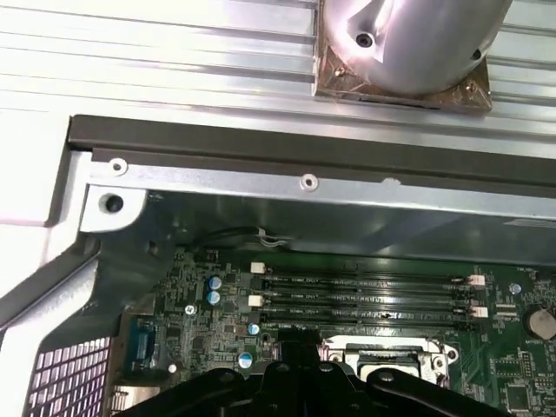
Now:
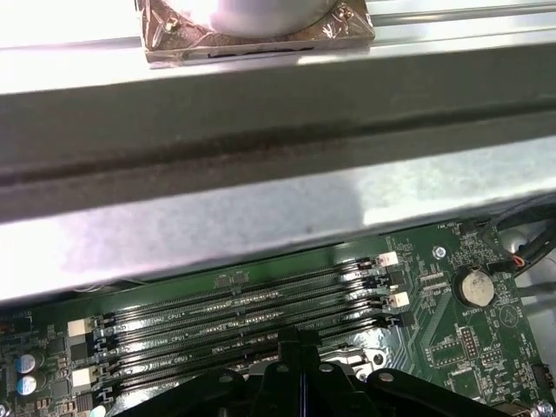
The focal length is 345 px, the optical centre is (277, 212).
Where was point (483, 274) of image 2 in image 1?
[549, 315]
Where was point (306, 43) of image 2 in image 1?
[435, 104]
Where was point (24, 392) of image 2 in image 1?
[212, 301]
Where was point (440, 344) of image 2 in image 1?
[502, 359]
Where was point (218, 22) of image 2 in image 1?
[373, 76]
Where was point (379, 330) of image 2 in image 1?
[457, 332]
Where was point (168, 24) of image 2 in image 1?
[337, 71]
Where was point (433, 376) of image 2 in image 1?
[492, 381]
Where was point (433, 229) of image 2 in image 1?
[514, 270]
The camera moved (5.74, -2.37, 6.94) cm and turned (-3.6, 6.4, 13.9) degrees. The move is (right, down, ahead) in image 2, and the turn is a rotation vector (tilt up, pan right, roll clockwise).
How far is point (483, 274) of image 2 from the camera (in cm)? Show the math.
In image 1: (549, 315)
Lens distortion: small
Corrected for the turn = (549, 315) rotated by (3.6, -6.4, -13.9) degrees = (502, 227)
Shift in y = 227 - 274 = -47 px
Pixels from centre = 227 - 212 = 15 px
Depth = (focal length * move down - pixels from centre * move ahead) / shift = (345 * (-2.37) - 15 * 6.94) / (-47) = (-817.65 - 104.1) / (-47) = -921.75 / (-47) = 19.6 cm
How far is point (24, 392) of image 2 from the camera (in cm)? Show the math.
In image 1: (212, 301)
Lens distortion: small
Corrected for the turn = (212, 301) rotated by (3.6, -6.4, -13.9) degrees = (194, 298)
Shift in x = 194 - 24 = 170 px
Pixels from centre = 194 - 277 = -83 px
Depth = (focal length * move right - pixels from centre * move ahead) / shift = (345 * 5.74 - (-83) * 6.94) / 170 = (1980.3 - (-576.02)) / 170 = 2556.32 / 170 = 15.0 cm
